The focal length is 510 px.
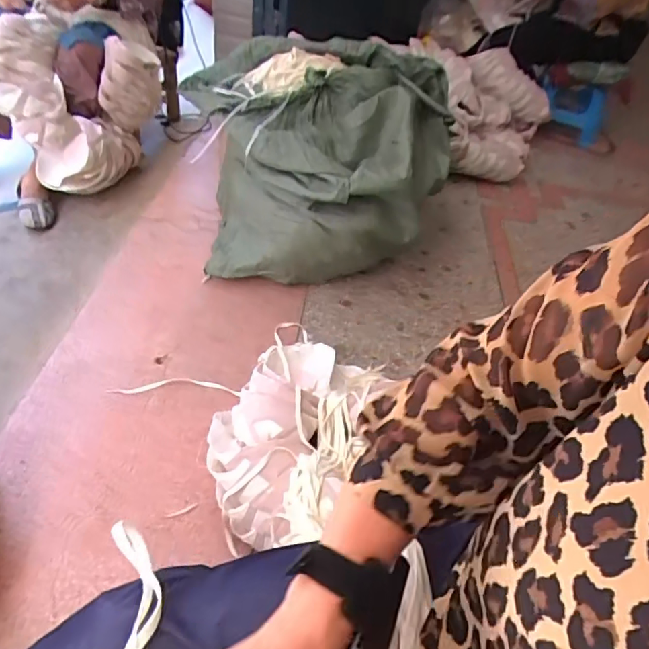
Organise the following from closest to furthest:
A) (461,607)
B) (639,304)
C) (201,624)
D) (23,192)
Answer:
(639,304), (461,607), (201,624), (23,192)

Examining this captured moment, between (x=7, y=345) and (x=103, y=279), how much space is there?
0.265m

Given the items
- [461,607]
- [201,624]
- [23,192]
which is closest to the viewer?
[461,607]

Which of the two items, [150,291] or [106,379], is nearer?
[106,379]

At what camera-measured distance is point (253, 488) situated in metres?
0.800

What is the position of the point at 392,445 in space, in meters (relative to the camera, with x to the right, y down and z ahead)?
(0.042, 0.074, 0.311)

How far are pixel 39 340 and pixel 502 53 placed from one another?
2.333 metres

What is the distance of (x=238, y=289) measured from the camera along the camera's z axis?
129.9cm

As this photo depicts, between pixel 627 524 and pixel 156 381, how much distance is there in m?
1.005

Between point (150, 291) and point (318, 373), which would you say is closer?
point (318, 373)

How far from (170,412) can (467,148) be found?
56.65 inches

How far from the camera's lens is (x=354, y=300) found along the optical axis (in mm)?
1339

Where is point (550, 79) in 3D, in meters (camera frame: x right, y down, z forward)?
(1.034, -1.120, 2.330)

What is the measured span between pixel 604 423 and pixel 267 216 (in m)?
1.066

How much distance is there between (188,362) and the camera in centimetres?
111.7

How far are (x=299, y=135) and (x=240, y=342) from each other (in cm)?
49.4

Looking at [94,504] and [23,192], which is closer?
[94,504]

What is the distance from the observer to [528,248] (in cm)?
166.3

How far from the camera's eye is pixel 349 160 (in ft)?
3.907

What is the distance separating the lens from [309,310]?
1287 mm

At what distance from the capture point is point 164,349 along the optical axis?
44.89 inches

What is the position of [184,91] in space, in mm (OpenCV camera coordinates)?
(-359, -599, 1305)

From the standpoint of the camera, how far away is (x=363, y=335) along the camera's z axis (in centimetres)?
126.5
